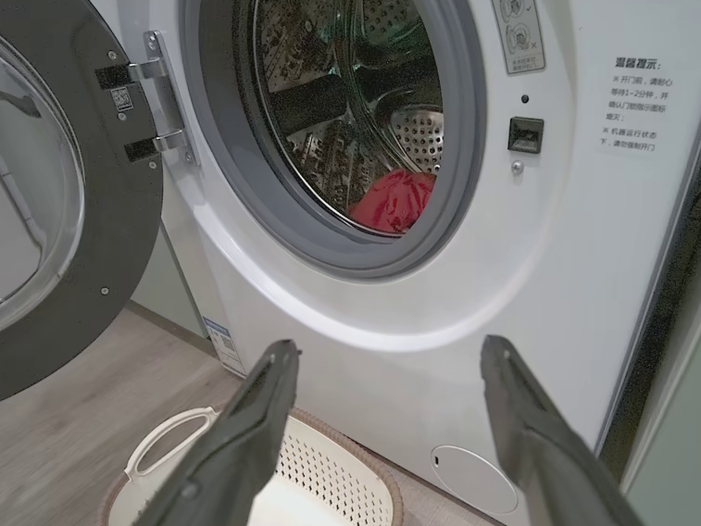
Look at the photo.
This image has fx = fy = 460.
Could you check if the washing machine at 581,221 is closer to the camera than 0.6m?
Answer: yep
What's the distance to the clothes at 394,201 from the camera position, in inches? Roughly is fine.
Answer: 24in
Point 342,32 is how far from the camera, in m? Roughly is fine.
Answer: 0.63m
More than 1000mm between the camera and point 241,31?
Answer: nope
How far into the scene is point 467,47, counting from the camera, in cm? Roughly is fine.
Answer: 28cm
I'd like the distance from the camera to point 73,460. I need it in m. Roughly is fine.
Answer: 0.73m
